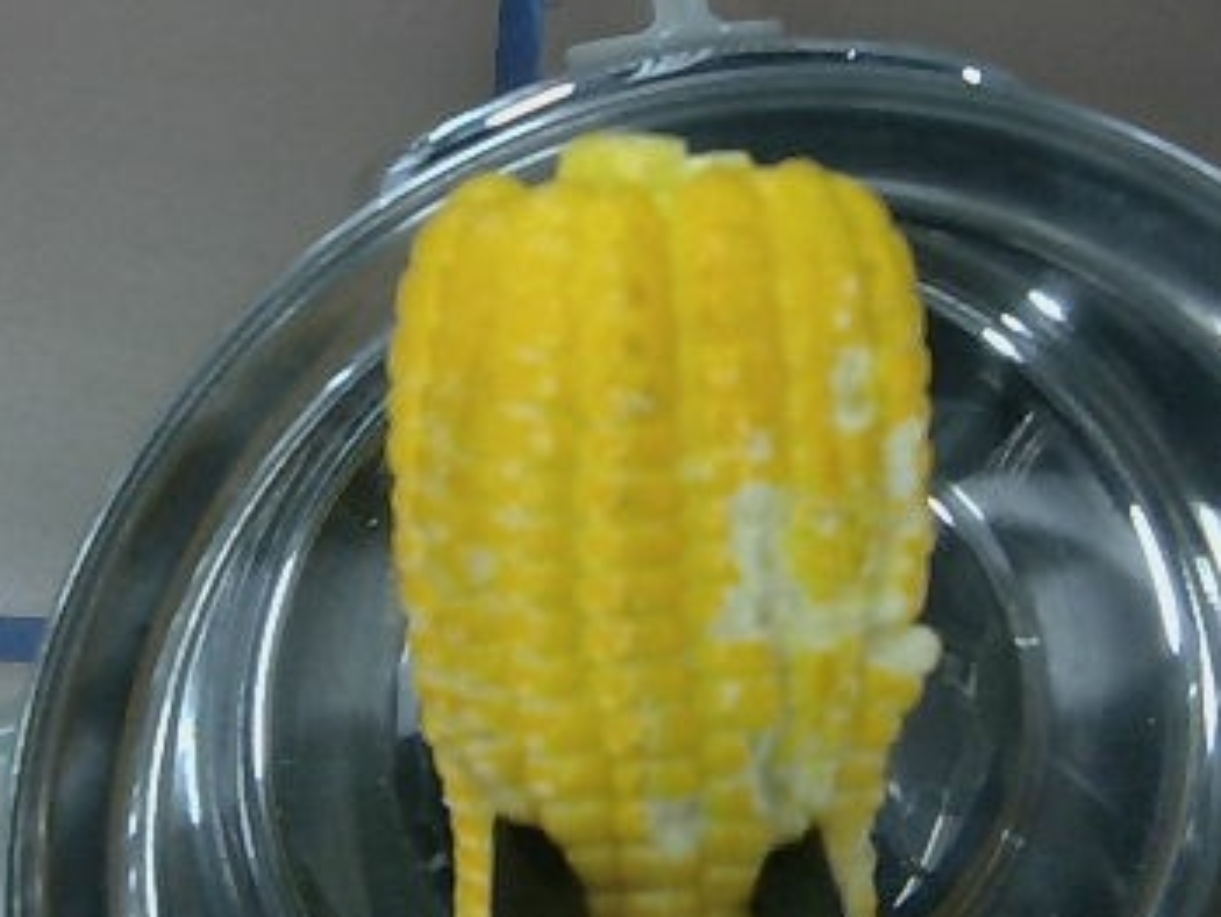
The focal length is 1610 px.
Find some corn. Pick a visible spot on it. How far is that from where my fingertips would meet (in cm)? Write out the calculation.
Where the fingertips would meet: pixel (650, 913), depth ≈ 16.0 cm
Corn: pixel (661, 353), depth ≈ 14.3 cm
Forward = object depth − fingertip depth = 14.3 − 16.0 = -1.7 cm
Right of the fingertips ≈ 0.0 cm
Down from the fingertips ≈ -5.6 cm
Total distance = √(forward² + right² + down²) = √((-1.7)² + 0.0² + (-5.6)²) = 5.9 cm
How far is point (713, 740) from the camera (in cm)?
14.4
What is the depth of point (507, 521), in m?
0.144
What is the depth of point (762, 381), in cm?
14.4
